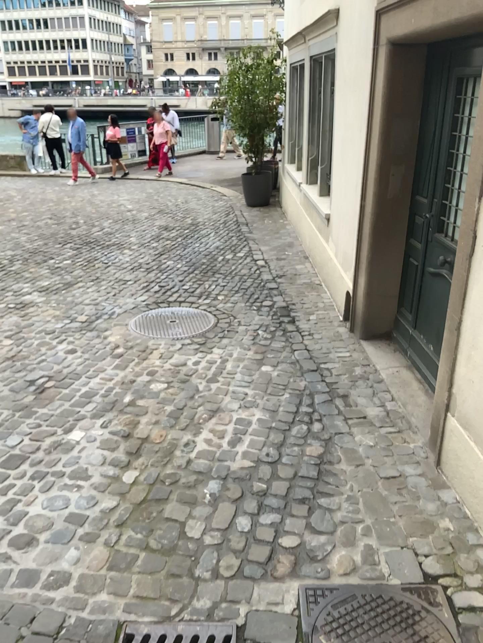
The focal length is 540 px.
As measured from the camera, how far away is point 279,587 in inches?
76.7

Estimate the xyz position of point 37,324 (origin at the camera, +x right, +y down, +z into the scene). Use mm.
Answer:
(-1610, 76, 4297)

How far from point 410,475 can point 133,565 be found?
133cm

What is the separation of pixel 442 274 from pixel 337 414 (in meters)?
1.05

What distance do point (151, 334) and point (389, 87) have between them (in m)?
2.37

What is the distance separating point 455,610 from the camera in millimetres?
1865

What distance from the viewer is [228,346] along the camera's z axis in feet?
12.9

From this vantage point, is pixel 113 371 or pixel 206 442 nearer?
pixel 206 442

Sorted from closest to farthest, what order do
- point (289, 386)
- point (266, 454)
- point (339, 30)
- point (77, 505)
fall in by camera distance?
point (77, 505), point (266, 454), point (289, 386), point (339, 30)

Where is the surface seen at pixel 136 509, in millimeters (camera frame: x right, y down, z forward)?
(-449, 840, 2322)

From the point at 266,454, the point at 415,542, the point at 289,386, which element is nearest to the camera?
the point at 415,542

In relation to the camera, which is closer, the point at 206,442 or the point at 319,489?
the point at 319,489

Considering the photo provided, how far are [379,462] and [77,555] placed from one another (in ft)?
4.75

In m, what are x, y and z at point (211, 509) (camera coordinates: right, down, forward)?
(-0.13, 0.85, 2.34)

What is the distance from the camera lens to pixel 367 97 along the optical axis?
3510 millimetres

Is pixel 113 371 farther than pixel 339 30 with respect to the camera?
No

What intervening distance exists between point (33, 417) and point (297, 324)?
213cm

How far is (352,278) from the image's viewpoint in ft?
12.9

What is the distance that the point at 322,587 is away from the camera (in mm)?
1941

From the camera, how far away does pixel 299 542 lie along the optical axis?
7.07ft

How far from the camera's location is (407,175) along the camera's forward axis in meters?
3.62

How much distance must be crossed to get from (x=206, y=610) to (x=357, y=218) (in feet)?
8.88

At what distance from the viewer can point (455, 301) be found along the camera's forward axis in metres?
2.44
